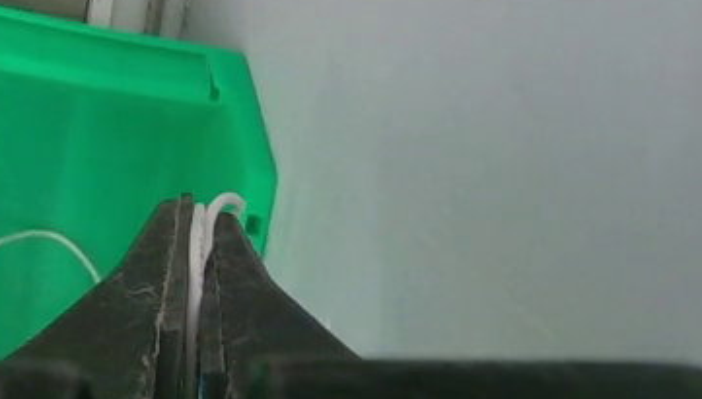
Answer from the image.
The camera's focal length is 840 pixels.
Prompt: What distance is the point at (263,106) from the camera at? [m] Number only.
Response: 0.290

Prompt: What depth does the camera see the point at (127,162) at? [m] Number only.
Response: 0.323

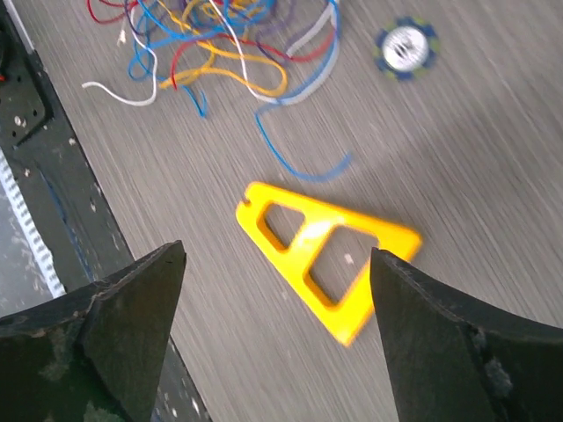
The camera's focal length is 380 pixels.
Prompt: What distance is the point at (459,370) from the camera at? [m] Number only.
Response: 0.076

Prompt: What depth does the camera see the point at (417,306) at? [m] Number only.
Response: 0.099

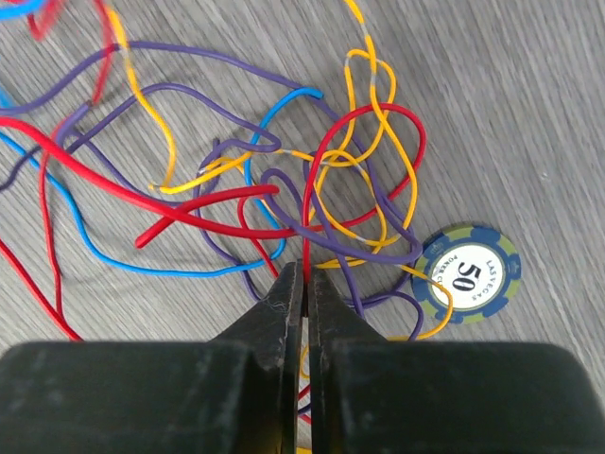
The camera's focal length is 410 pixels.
Prompt: What distance is the point at (18,323) from the camera at? [m] Number only.
Response: 0.169

Prompt: What depth does the camera see the point at (104,115) at? [m] Number only.
Response: 0.137

